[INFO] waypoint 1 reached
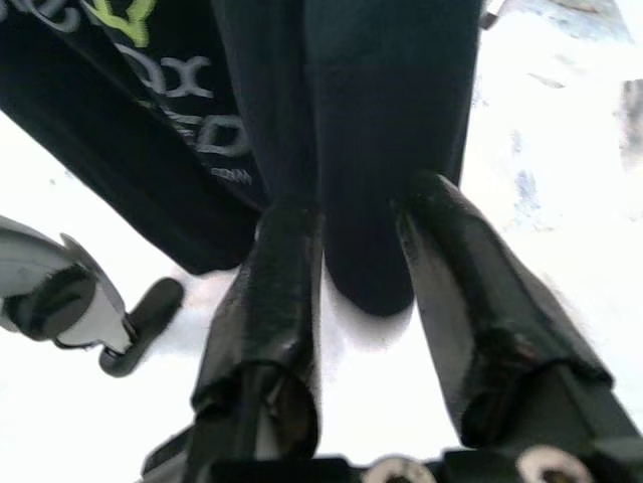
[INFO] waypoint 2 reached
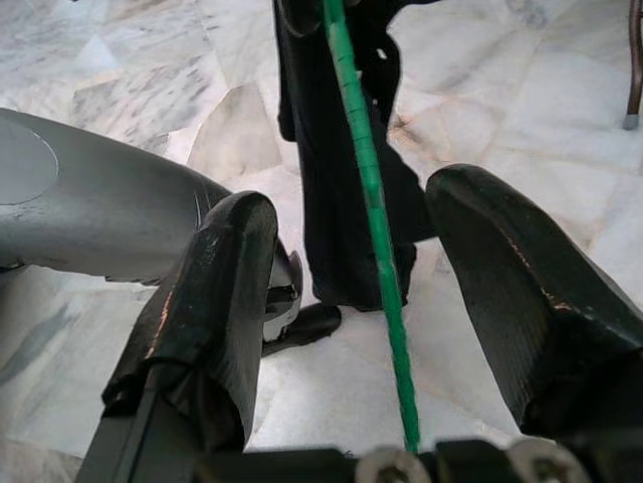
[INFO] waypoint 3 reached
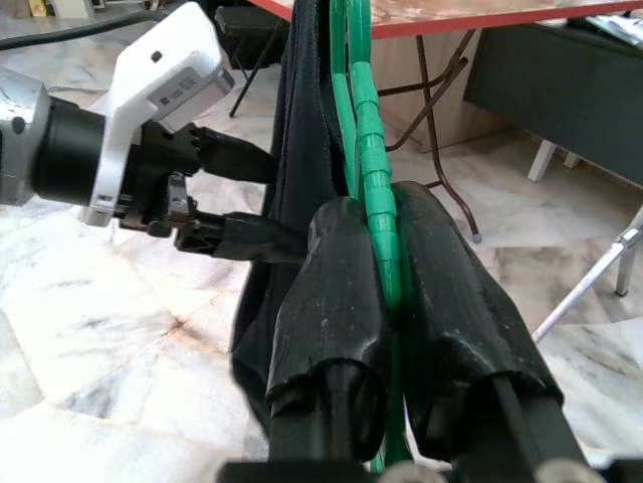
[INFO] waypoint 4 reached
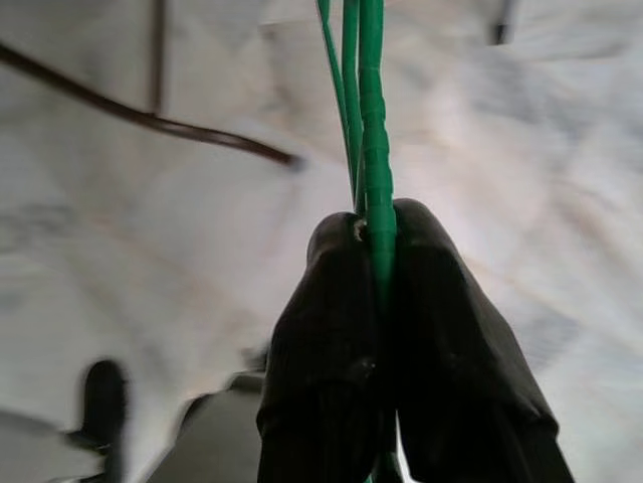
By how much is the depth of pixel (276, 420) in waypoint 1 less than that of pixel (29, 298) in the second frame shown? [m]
0.886 metres
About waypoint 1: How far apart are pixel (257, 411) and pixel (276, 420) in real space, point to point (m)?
0.008 metres
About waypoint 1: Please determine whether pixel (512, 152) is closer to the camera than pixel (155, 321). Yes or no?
no
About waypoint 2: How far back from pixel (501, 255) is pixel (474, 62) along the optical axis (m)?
0.951 metres
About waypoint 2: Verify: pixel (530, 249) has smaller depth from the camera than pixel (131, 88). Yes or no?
yes
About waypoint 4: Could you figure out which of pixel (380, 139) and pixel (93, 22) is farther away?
pixel (93, 22)
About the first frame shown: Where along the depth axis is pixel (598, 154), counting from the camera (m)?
0.792 metres
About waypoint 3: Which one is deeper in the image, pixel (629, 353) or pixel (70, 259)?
pixel (70, 259)
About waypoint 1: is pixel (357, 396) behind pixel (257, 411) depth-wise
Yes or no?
yes
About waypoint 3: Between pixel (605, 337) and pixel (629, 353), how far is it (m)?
0.057 metres
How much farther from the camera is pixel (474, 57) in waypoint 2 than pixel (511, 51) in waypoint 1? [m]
0.136 metres
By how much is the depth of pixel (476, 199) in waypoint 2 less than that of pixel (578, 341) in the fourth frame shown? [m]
0.528 metres
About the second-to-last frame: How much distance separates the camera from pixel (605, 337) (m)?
1.014 metres
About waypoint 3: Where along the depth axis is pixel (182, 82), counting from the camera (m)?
0.163 metres
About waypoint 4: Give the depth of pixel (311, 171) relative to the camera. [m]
0.656 metres
